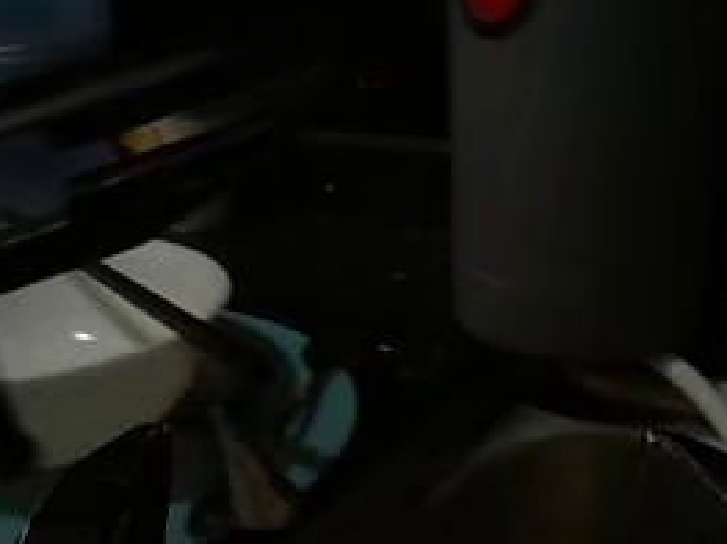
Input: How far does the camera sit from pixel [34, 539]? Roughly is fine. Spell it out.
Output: eight centimetres
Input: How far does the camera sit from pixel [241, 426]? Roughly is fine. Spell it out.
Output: thirty-eight centimetres
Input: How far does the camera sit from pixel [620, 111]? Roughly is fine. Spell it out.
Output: forty-three centimetres
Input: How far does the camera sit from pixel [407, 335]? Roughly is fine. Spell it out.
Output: fifty centimetres
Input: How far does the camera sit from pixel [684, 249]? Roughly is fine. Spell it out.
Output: forty-six centimetres
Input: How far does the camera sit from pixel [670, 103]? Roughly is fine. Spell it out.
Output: forty-three centimetres
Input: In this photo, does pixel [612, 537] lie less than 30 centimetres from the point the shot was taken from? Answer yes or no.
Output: no
